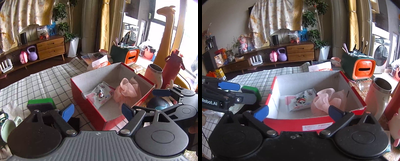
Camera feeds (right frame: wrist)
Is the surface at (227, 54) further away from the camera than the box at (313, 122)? yes
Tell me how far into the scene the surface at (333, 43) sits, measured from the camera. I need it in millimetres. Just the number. 1617
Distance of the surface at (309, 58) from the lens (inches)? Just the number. 67.8
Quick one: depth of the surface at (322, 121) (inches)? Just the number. 8.1
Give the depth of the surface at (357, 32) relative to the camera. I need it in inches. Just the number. 45.2
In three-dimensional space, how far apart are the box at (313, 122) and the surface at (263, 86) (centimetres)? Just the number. 39.7
